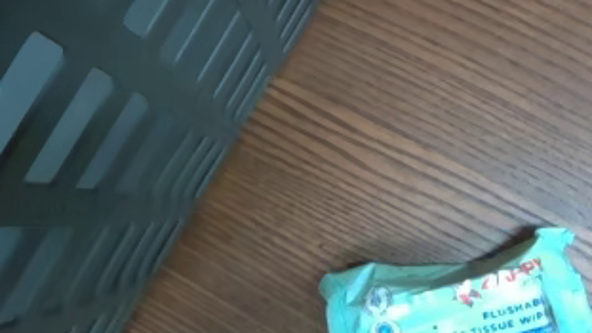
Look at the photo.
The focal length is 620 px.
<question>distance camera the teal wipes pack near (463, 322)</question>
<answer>265 mm</answer>
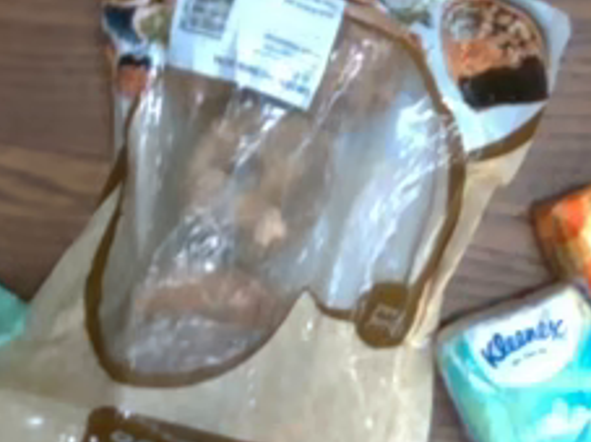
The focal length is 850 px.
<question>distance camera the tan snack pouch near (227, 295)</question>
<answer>265 mm</answer>
